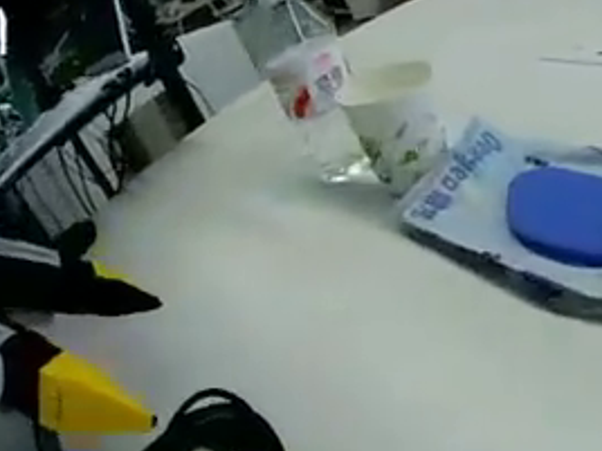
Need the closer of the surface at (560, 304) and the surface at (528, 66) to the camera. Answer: The surface at (560, 304)
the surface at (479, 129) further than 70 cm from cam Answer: No
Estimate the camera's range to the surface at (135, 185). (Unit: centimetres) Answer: 64.8 cm
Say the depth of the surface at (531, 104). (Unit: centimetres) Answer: 37.2 cm
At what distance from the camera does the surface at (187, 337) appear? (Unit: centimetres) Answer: 32.2 cm
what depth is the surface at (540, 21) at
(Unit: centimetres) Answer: 54.2 cm
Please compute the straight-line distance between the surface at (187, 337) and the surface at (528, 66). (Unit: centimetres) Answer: 41.5 cm
